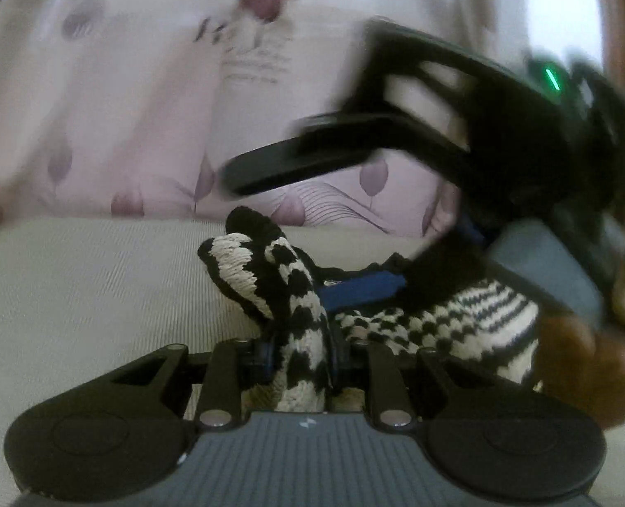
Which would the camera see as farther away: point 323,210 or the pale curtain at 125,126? point 323,210
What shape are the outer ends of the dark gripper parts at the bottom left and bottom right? Rounded, like discs
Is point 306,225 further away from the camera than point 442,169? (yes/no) yes
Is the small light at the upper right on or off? On
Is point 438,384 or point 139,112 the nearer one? point 438,384
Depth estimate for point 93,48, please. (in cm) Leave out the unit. 27.8
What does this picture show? A black and white knitted item lies on a pale surface between the jaws of a gripper, with another black gripper-like device reaching in from the right and a pinkish printed cloth behind.
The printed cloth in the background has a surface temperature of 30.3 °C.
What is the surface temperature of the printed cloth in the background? 30.3 °C
